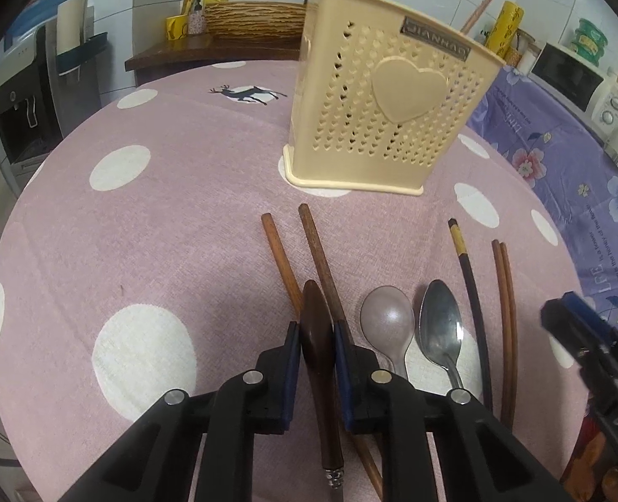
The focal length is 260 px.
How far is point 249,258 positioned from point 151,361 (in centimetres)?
8.6

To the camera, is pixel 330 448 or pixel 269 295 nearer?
pixel 330 448

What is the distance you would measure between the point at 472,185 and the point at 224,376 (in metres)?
0.328

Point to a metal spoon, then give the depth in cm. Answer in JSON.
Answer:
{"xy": [441, 320], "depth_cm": 13.5}

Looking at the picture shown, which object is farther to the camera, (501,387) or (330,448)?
(501,387)

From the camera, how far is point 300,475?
9.1 centimetres

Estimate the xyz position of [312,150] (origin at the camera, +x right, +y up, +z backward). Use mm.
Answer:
(2, 73, -178)

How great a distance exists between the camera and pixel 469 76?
0.122 metres

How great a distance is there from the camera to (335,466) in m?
0.086

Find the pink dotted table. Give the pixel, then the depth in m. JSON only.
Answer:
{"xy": [147, 233], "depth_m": 0.154}

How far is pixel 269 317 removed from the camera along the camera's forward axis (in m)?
0.138

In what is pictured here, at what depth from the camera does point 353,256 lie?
17.3cm

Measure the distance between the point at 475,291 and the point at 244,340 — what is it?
0.565 feet

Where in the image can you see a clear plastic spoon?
[387,316]

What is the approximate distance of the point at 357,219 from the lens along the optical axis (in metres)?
0.194

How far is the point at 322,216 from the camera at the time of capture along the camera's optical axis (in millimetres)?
189

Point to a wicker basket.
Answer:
[250, 17]

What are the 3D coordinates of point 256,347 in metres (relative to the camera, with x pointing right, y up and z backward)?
(-0.028, -0.050, -0.127)

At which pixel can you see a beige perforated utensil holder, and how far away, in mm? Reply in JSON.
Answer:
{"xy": [383, 106], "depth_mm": 147}

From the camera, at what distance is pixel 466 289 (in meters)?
0.174

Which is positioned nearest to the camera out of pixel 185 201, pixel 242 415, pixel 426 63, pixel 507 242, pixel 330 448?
pixel 242 415

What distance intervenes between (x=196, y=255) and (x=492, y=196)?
34.1 centimetres
